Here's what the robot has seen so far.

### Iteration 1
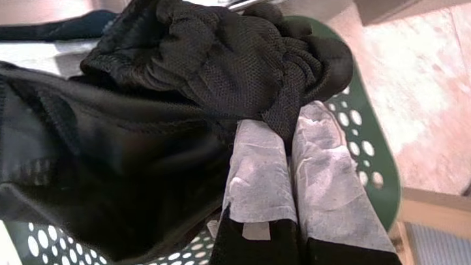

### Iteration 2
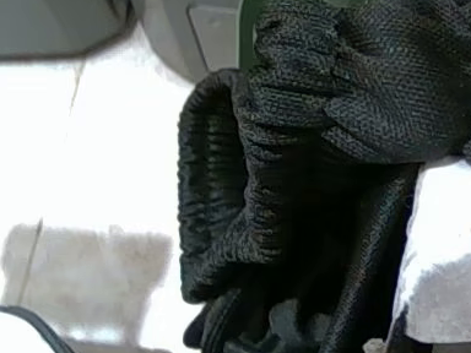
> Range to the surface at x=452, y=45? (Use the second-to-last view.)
Around 0.888 m.
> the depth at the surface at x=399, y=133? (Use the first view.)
Its depth is about 0.842 m.
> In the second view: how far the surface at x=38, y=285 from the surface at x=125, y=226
Around 0.088 m.
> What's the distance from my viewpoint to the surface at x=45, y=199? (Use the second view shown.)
About 0.802 m.
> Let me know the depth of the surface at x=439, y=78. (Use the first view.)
Maybe 0.878 m.
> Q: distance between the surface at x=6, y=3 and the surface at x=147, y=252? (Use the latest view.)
Straight line: 0.251 m.
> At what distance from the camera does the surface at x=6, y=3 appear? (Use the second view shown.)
That's 0.771 m.
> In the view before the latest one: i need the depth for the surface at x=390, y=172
The surface at x=390, y=172 sits about 0.485 m away.
